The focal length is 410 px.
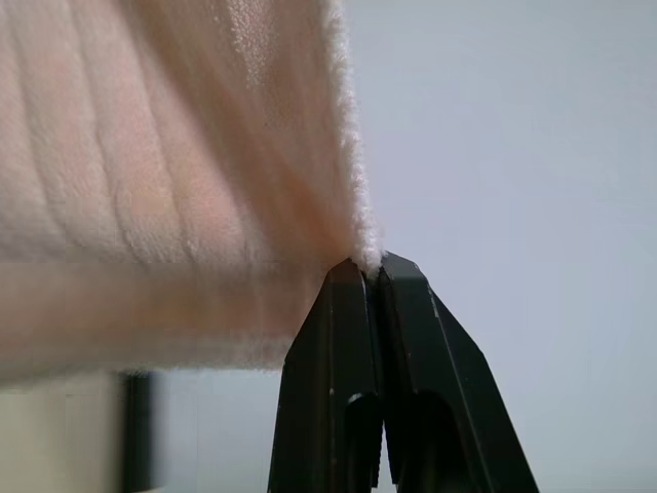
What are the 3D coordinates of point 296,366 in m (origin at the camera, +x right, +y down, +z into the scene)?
(-0.004, 0.020, 0.066)

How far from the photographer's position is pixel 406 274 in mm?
79

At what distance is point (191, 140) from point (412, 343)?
0.258 ft

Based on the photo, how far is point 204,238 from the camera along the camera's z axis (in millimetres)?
107

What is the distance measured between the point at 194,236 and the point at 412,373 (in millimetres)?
68

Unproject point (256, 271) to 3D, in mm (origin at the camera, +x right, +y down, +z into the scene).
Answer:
(-18, 7, 109)

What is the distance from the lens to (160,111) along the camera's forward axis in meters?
0.109

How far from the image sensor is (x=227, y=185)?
0.355 feet

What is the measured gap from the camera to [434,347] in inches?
2.63

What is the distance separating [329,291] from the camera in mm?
75

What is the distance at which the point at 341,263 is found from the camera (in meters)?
0.086

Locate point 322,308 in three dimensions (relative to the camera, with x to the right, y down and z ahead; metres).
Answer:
(0.000, 0.011, 0.072)

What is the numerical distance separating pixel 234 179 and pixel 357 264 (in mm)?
44

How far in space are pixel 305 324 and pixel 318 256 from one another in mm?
25

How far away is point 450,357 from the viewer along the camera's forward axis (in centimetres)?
6.6

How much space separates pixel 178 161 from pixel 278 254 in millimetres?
36

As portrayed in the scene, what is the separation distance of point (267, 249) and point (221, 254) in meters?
0.013

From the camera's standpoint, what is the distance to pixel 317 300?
75 mm
